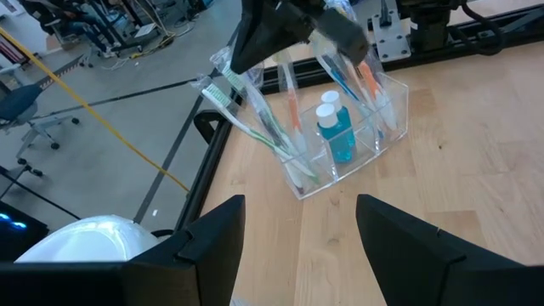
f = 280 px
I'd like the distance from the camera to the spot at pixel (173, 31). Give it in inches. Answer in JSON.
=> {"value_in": 150.5}
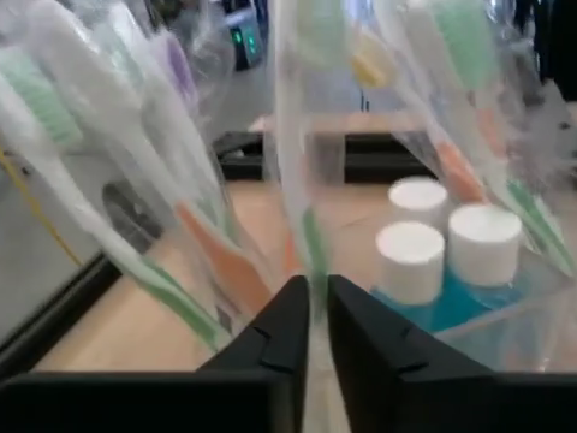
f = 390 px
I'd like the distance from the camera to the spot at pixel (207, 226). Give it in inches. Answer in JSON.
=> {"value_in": 4.7}
